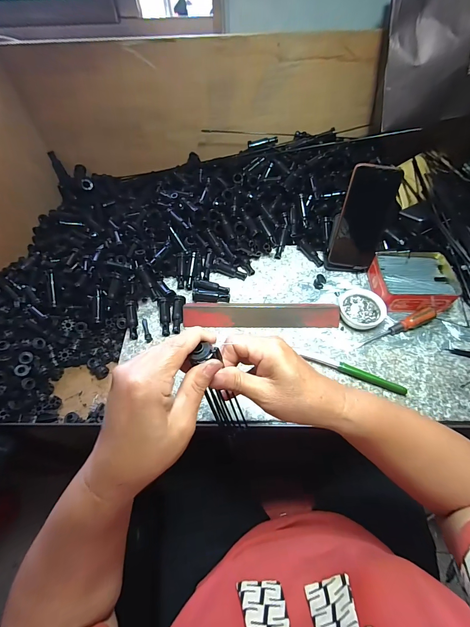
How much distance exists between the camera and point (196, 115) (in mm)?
648

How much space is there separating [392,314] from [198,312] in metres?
0.342

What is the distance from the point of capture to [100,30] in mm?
598

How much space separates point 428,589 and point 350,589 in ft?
0.197

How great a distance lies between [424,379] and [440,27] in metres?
0.560

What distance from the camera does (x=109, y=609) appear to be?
267 millimetres

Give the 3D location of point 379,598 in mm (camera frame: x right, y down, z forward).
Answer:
(116, 228, 231)

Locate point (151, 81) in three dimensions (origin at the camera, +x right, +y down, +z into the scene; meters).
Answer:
(-0.174, -0.485, 0.608)

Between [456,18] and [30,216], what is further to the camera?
[30,216]

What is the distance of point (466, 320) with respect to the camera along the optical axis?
1.617 ft

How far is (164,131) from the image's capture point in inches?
27.00

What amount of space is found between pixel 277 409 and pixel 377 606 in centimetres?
16.5

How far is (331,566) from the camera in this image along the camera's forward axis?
281 mm

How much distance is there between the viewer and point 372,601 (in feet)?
0.751

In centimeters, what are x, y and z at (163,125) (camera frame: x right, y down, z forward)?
(-16.5, -43.8, 67.5)

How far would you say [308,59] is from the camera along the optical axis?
55.8cm

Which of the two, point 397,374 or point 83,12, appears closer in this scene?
point 397,374

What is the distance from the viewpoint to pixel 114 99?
64.2cm

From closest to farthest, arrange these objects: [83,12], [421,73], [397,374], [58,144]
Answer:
[397,374], [421,73], [83,12], [58,144]

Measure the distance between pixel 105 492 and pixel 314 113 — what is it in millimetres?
748

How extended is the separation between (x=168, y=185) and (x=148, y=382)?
1.829 feet

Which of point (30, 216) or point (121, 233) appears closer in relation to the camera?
point (121, 233)

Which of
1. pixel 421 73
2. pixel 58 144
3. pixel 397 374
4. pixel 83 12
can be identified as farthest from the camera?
pixel 58 144
